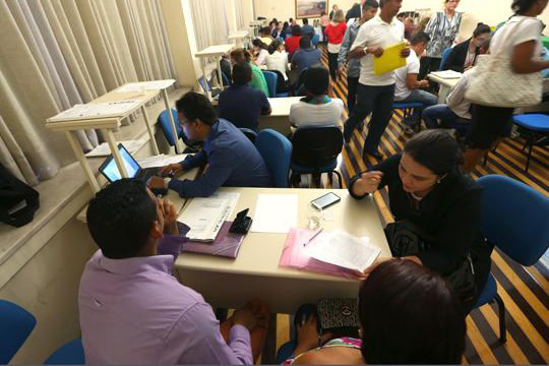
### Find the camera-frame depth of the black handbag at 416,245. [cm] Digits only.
131.3

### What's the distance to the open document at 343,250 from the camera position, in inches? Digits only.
48.7

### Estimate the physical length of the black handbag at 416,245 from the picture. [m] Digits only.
0.426

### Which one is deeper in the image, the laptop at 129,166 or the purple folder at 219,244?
laptop

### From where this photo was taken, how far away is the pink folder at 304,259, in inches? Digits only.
48.1

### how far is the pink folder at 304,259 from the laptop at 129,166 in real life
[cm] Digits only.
103.0

